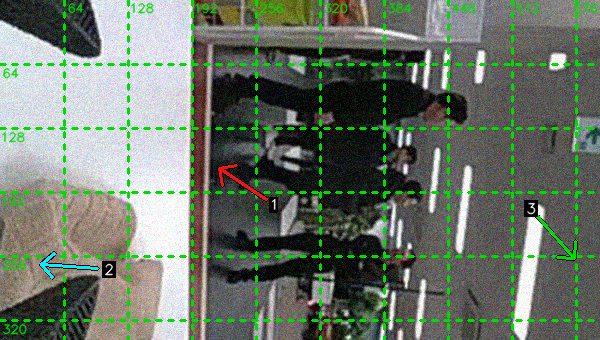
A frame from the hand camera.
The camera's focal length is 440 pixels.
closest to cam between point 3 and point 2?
point 2
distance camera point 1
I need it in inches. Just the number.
138.9
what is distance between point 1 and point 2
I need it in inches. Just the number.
129.1
